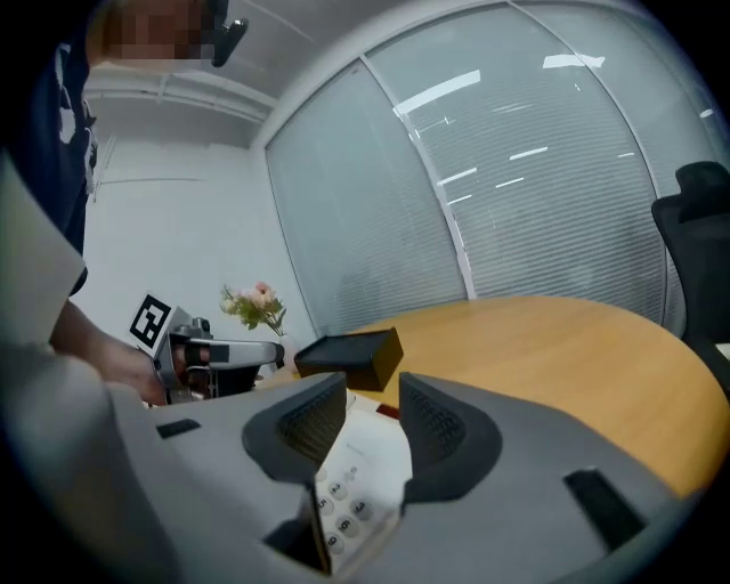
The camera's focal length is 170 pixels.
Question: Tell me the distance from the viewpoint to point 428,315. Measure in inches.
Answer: About 26.8 in

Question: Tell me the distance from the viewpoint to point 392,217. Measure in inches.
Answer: About 31.6 in

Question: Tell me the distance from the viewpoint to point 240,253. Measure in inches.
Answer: About 43.9 in

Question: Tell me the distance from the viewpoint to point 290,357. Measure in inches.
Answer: About 19.2 in

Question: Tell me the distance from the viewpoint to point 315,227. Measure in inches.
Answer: About 42.1 in

